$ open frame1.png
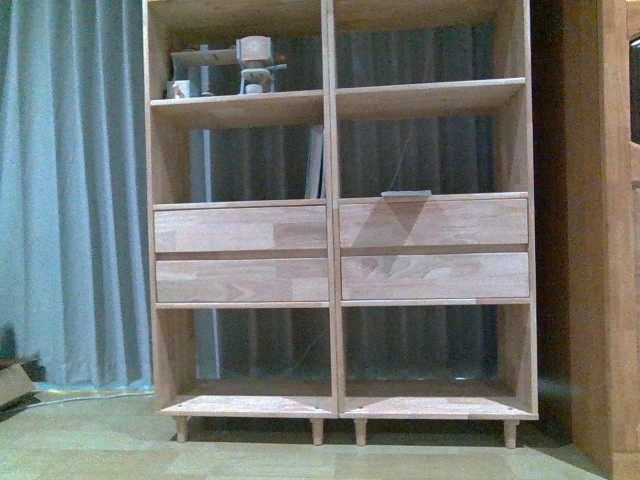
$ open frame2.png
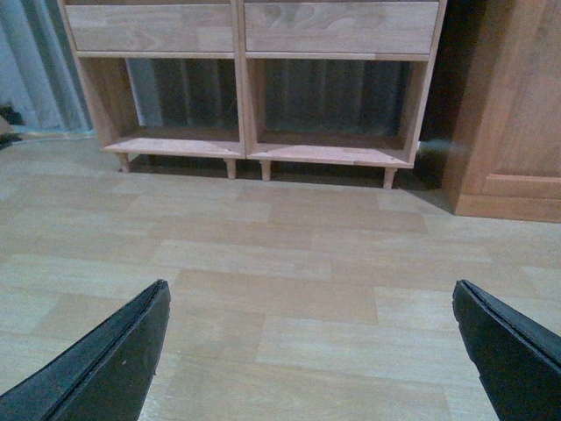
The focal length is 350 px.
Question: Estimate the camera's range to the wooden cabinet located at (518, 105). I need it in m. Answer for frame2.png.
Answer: 0.937

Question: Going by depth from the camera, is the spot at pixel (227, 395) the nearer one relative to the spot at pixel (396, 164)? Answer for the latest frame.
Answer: Yes.

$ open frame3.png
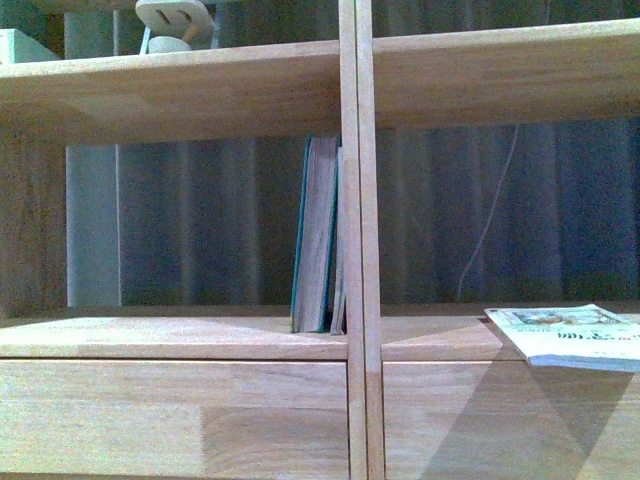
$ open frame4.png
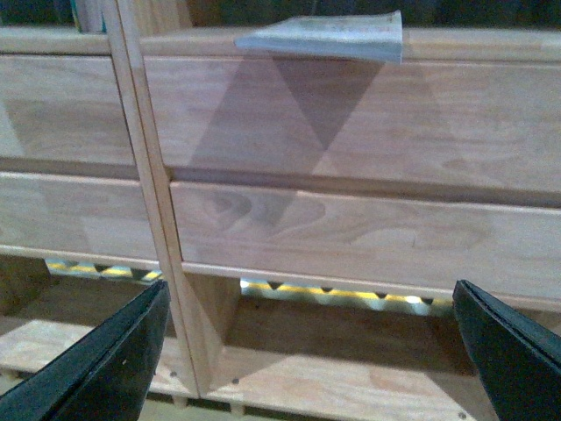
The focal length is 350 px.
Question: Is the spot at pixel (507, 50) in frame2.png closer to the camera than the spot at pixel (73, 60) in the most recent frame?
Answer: No.

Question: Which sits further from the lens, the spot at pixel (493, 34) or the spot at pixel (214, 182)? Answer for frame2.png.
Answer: spot at pixel (214, 182)

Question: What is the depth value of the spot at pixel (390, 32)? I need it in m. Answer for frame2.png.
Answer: 0.971

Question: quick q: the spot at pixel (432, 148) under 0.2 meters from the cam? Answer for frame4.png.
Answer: No.

